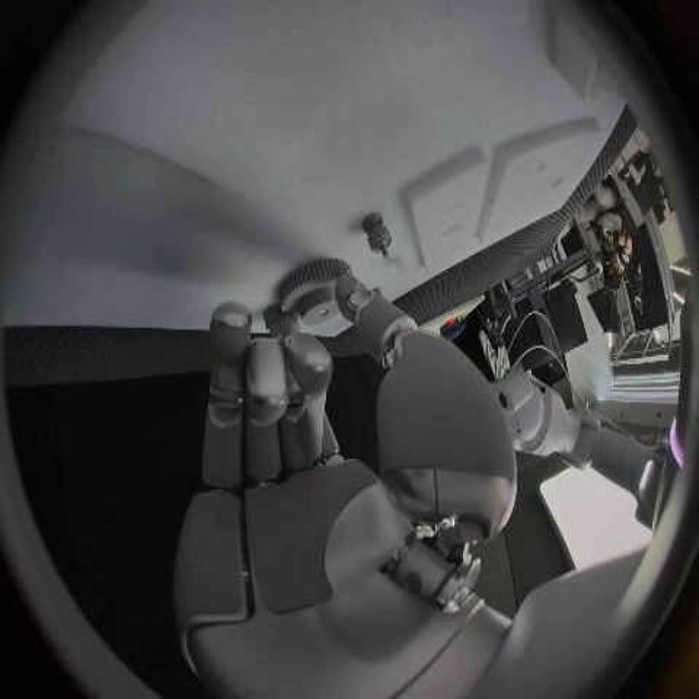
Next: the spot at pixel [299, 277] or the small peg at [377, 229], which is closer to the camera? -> the small peg at [377, 229]
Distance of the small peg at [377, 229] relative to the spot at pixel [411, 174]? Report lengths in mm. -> 31 mm
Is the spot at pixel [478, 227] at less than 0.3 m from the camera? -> yep
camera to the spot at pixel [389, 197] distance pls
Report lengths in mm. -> 94 mm
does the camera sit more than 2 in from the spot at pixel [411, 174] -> yep
